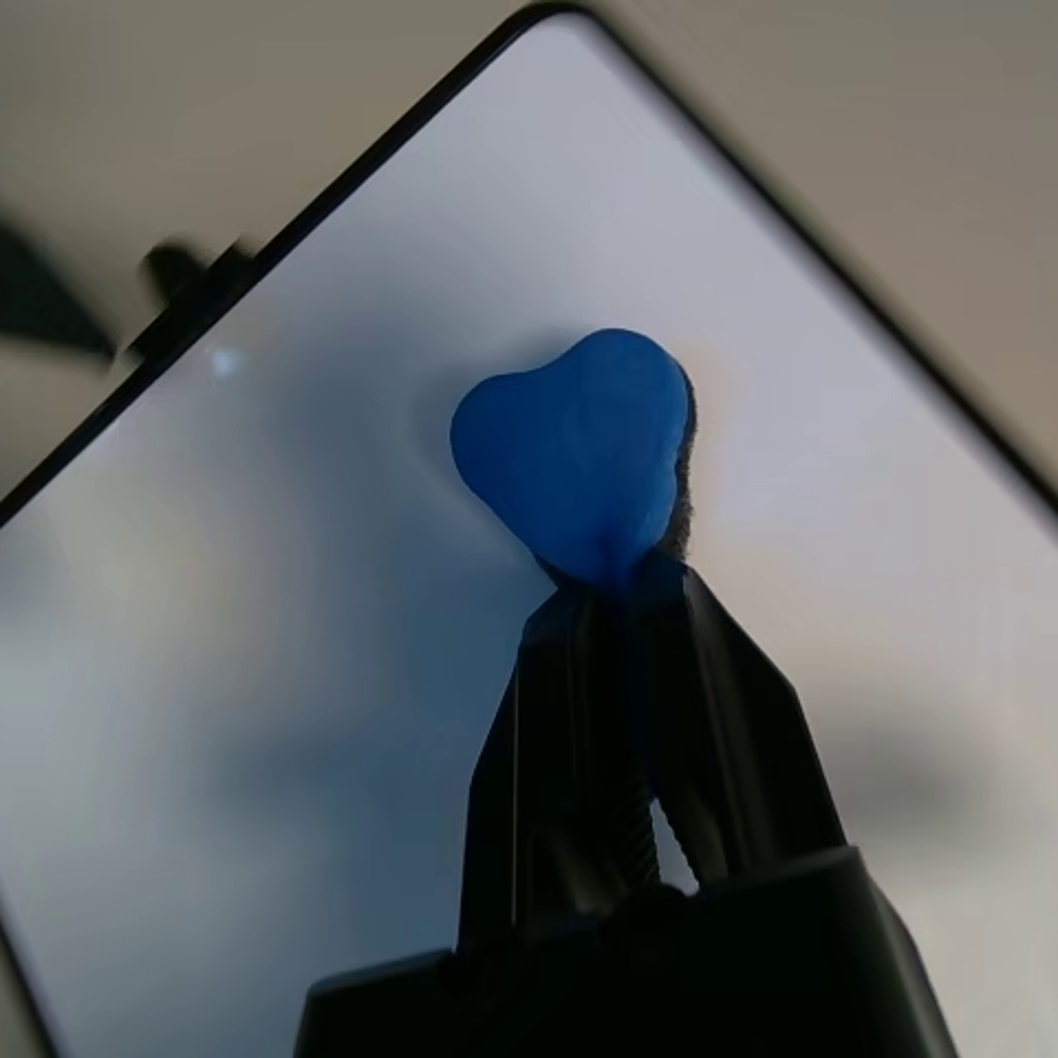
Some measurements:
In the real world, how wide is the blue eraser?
1.5 in or so.
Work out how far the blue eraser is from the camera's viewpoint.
Looks like 5.4 in.
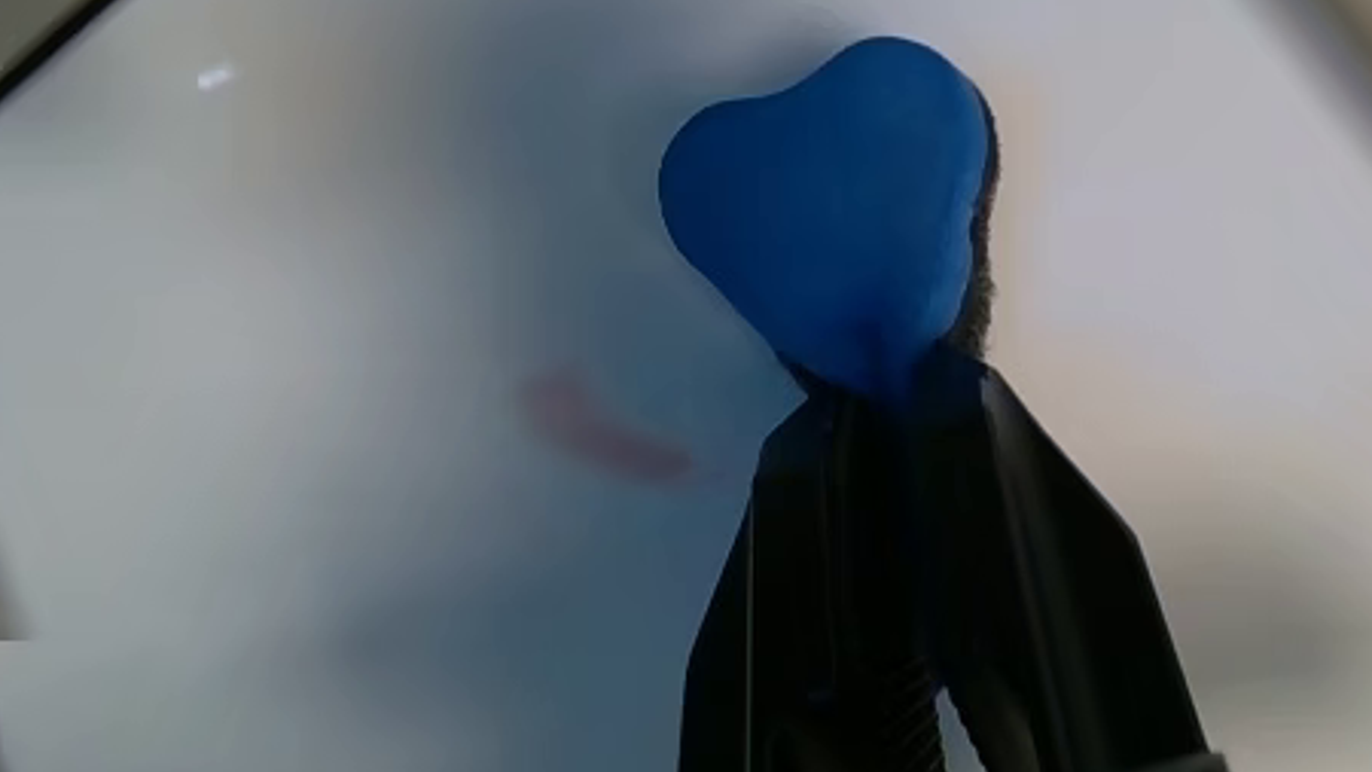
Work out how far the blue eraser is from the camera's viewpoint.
Looks like 5.4 in.
